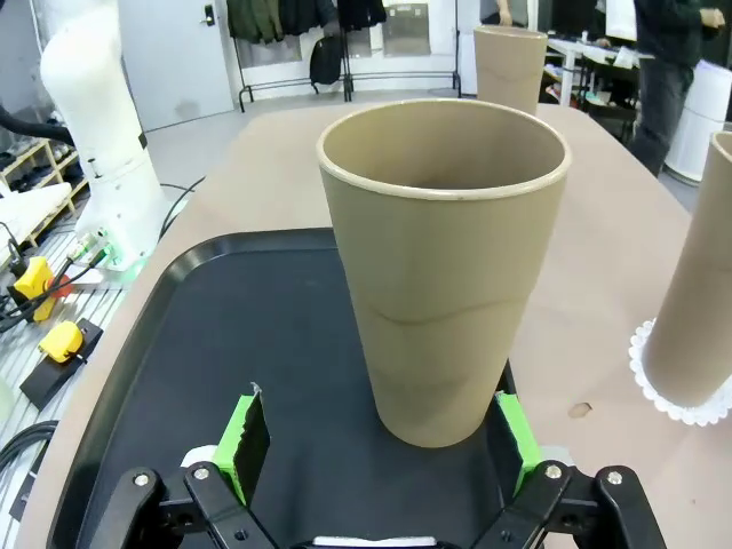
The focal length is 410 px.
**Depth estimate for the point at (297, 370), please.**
26.0 centimeters.

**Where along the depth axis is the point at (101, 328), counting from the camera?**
49.3 centimeters.

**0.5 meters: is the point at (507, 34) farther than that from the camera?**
Nope.

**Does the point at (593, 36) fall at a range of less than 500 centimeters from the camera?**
Yep.

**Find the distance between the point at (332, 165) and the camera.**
11.8 centimeters.

